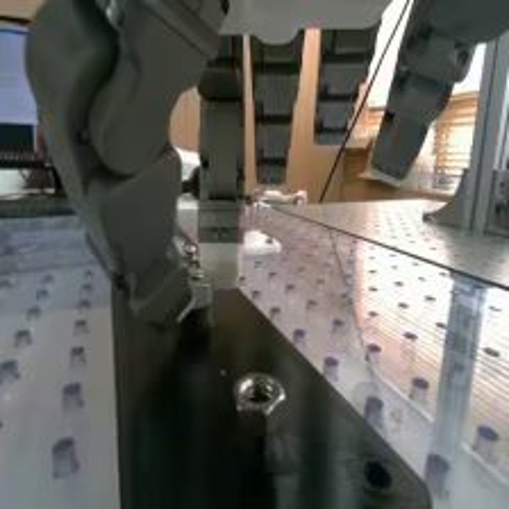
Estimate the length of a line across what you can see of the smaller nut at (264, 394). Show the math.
Physical size ≈ 1.3 cm
Opposite edges: (235, 394), (285, 394)
Size in the image = 285 - 235 = 50 px
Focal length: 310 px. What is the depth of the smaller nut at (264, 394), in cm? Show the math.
Depth = focal length · physical size / size in the image = 310 · 1.3 / 50 = 8.1 cm
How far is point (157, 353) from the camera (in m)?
0.122
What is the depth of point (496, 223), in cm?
38.7
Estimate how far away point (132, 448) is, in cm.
8.3
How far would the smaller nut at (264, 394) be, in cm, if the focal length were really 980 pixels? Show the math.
Depth = focal length · physical size / size in the image = 980 · 1.3 / 50 = 25.5 cm
